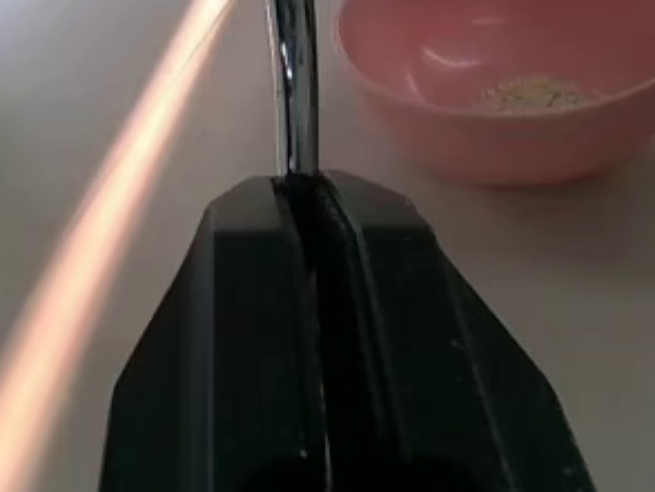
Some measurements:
Q: quick q: pixel <266, 375> under 52 millimetres from the cam?
A: no
Q: From the camera's point of view, is pixel <609, 132> or pixel <506, 79> farther away?
A: pixel <506, 79>
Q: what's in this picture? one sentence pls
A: A black two-jaw gripper holds a shiny metal rod-like object over a pale surface, with a pink bowl at the upper right and a bright streak of light on the left.
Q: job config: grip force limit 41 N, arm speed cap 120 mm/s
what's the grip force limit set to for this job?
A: The grip force limit is 41 N.
Q: Is the pink bowl at <529, 56> out past 500 millimetres from the camera?
A: no
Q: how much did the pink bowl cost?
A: Can't tell from the photo.
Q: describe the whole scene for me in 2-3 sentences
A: The view looks down along dark gripper jaws closed on a thin, shiny metal piece. A pink bowl with a bit of pale, grainy material in it sits on a light surface to the upper right. A bright orange-white band of light runs diagonally down the left side.
